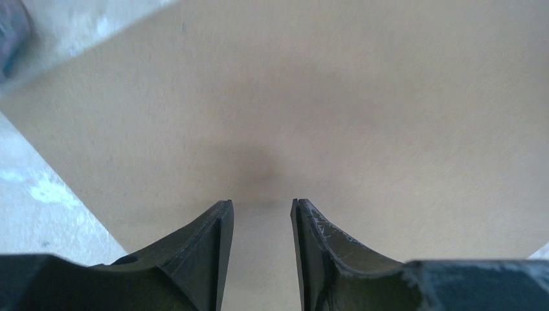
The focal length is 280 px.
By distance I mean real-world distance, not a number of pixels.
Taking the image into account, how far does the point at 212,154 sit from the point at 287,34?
8.3 centimetres

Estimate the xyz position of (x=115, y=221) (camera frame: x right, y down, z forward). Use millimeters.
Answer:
(-94, 37, 159)

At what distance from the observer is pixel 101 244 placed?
15.9 centimetres

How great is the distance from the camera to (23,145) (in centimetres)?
14.2

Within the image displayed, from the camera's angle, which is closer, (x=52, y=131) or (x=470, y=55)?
(x=52, y=131)

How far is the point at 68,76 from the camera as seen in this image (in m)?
0.14

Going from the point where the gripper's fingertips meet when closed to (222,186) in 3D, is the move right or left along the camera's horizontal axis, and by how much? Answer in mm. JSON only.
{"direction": "left", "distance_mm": 26}

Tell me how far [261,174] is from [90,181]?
0.314 ft

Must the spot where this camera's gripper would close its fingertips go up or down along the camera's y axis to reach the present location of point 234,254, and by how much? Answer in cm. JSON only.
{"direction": "down", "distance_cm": 3.7}

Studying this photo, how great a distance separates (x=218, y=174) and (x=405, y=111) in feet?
0.43

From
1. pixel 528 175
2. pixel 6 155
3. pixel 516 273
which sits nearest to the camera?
pixel 516 273

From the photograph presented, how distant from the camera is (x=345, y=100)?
177 millimetres

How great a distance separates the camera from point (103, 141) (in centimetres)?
15.0

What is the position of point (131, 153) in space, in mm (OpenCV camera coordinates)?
(-83, -2, 155)

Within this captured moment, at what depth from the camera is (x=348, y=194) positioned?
0.621 feet

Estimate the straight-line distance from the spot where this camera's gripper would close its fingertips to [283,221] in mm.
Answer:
39

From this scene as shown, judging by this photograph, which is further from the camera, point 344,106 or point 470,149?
point 470,149

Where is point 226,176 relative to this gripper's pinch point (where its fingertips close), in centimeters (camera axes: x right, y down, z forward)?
(-2.4, -1.4, 2.0)

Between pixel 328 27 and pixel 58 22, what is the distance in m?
0.14

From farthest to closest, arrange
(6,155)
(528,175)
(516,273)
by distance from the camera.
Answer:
1. (528,175)
2. (6,155)
3. (516,273)

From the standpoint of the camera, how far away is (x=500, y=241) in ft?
0.76

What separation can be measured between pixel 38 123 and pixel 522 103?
31.9 centimetres

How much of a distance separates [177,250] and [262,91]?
0.11 metres

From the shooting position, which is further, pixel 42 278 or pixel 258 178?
pixel 258 178

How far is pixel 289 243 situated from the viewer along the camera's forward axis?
18.6 centimetres

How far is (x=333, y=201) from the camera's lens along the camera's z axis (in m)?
0.19

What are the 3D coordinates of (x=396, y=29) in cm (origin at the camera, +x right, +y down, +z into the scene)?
(7.5, -8.2, 17.6)
